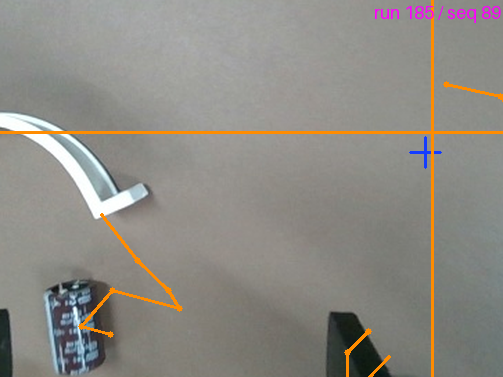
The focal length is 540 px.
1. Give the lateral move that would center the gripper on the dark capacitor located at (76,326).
left: 6.0 cm
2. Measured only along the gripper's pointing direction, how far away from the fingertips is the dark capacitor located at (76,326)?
13.2 cm
